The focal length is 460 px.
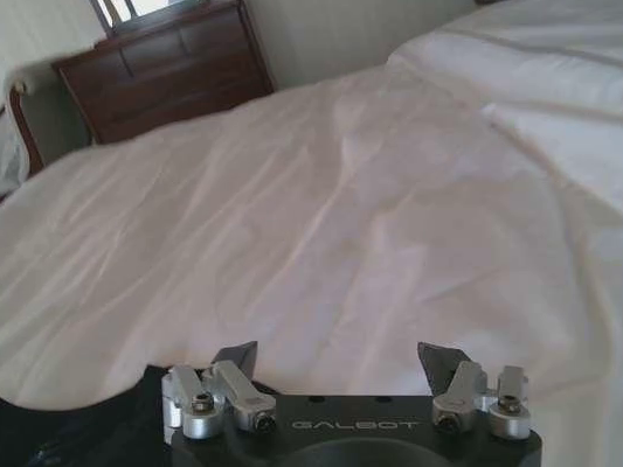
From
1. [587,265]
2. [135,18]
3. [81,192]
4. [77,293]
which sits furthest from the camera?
[135,18]

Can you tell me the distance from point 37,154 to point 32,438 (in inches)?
104.42

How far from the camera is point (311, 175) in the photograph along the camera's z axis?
0.716 m

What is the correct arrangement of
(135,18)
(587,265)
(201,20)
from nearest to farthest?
(587,265)
(201,20)
(135,18)

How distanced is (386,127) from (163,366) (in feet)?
1.693

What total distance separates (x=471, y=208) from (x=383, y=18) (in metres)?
2.860

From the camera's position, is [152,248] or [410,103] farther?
[410,103]

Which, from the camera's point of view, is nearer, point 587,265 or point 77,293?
point 587,265

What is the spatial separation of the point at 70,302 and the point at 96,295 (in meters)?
0.035

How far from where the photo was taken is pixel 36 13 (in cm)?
289.6

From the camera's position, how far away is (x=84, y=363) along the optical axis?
1.525 feet

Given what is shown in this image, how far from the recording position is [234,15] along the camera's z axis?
8.349ft

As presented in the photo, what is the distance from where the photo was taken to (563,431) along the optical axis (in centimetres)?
26.7

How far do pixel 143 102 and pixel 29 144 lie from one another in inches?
25.98

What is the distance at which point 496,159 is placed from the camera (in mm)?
597

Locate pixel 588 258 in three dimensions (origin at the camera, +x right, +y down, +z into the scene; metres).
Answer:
(0.244, 0.022, 0.397)

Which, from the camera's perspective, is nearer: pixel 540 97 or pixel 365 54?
pixel 540 97

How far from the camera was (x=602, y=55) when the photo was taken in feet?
1.865

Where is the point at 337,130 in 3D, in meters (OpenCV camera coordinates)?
(0.049, -0.197, 0.880)

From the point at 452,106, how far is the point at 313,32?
250.5cm

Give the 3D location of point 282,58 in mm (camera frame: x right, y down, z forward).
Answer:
(-193, -1164, 3094)

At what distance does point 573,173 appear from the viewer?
0.524m

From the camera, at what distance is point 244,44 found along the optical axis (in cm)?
261.8
